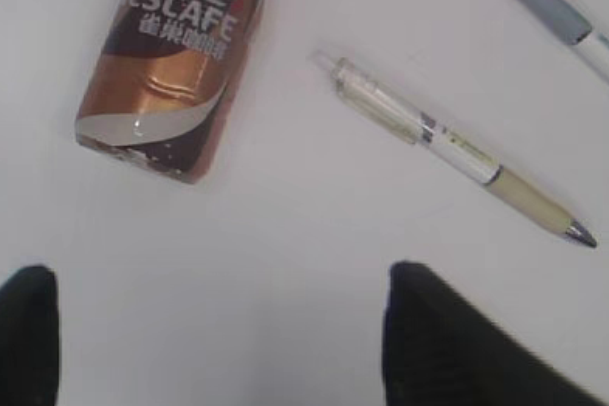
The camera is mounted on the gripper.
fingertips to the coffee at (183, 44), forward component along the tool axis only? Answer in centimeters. In the gripper's forward direction, the gap from the tips to the coffee at (183, 44) measures 18.1 centimeters.
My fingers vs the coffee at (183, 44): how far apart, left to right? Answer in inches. Measured left/right from the fingertips, the coffee at (183, 44) sits 0.5 inches to the left.
